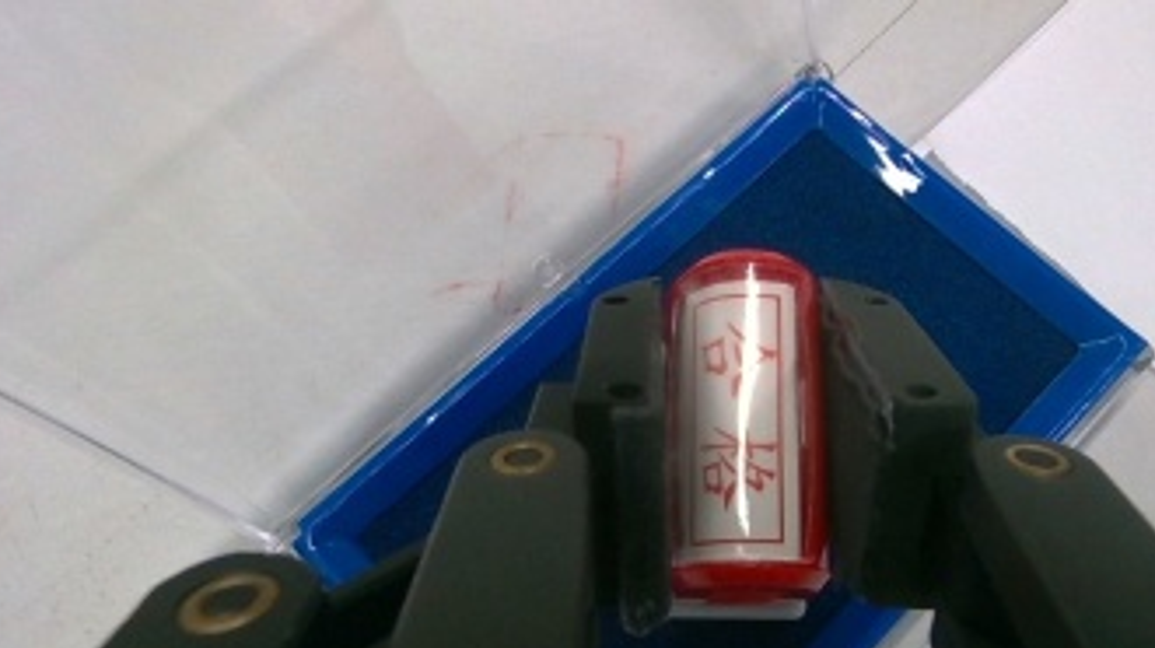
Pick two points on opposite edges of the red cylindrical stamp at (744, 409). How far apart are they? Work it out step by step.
Physical span ≈ 5.1 cm
Edges: (740, 250), (751, 614)
Span in the image = √((751 - 740)² + (614 - 250)²) = 364 px
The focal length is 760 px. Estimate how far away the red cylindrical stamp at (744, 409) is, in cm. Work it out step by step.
Distance from the camera = focal length × physical span / span in the image = 760 × 5.1 / 364 = 10.6 cm
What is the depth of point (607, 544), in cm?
8.8
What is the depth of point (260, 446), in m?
0.150
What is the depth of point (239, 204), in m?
0.165
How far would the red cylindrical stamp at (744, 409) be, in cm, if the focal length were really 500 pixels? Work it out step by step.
Distance from the camera = focal length × physical span / span in the image = 500 × 5.1 / 364 = 7.0 cm
